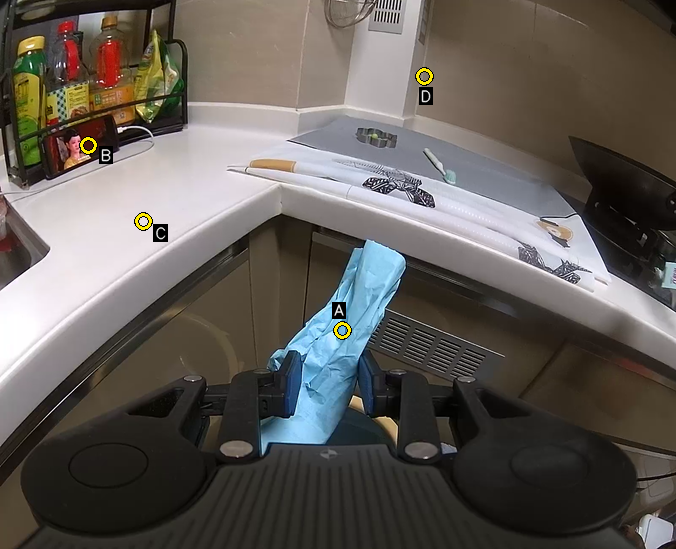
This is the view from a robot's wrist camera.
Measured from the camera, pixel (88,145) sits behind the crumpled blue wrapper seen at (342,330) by 25.7cm.
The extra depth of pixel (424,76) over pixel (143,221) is 49.1cm.
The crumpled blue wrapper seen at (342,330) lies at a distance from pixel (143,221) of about 24.4cm.
